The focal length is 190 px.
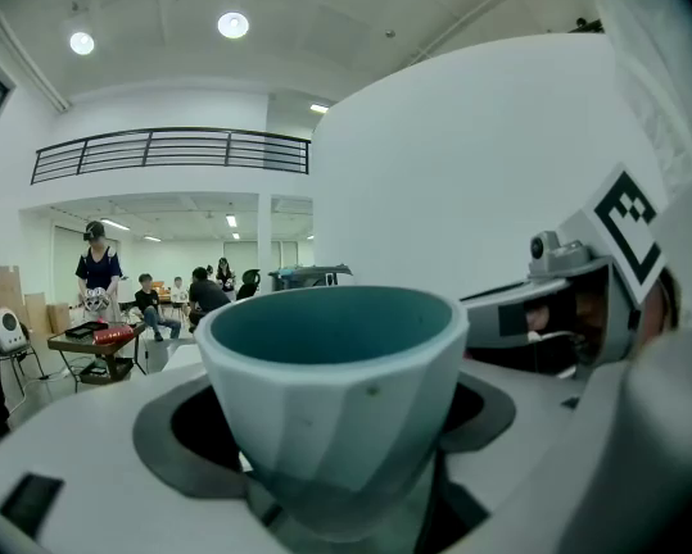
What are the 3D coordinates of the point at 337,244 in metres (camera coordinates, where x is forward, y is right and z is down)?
(2.575, -0.119, -0.440)

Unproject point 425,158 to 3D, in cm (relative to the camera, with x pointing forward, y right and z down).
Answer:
(129.5, 63.2, -90.4)

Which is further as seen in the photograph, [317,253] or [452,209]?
[317,253]

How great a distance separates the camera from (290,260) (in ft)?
23.466

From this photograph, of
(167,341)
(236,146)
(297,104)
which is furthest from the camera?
(297,104)

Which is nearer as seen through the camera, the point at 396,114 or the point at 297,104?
the point at 396,114

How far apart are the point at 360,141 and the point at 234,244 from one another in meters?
5.871

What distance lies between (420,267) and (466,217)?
50.5 centimetres

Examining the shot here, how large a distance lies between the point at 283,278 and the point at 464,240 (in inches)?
58.13

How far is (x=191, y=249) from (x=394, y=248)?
6.706 m

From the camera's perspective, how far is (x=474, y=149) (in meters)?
0.985

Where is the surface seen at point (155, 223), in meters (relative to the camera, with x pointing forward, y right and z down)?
(3.675, -5.034, -1.329)

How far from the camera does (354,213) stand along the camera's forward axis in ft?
7.122

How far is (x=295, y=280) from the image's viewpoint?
5.604 feet

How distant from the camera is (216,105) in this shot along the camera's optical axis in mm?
2442

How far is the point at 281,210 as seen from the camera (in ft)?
13.221

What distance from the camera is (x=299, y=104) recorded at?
12.906 ft

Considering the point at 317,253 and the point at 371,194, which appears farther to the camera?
the point at 317,253

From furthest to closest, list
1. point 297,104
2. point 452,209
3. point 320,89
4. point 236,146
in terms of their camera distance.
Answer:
point 297,104, point 320,89, point 236,146, point 452,209

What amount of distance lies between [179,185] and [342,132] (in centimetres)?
266.3

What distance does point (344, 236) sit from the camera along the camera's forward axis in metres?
2.401

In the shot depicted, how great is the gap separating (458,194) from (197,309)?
2710 mm

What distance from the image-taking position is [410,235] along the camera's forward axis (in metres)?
1.527
